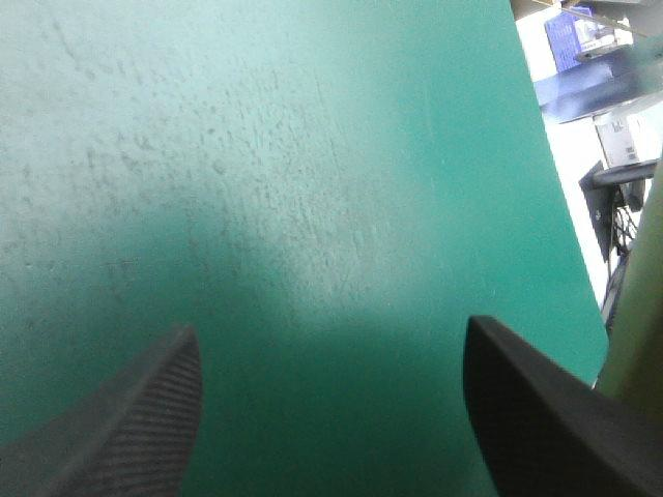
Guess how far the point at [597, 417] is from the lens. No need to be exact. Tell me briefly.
Maybe 0.08 m.
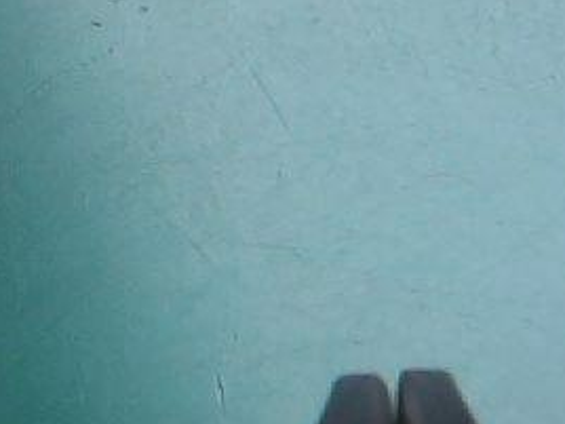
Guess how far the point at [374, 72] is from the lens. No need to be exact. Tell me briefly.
Maybe 0.35 m.
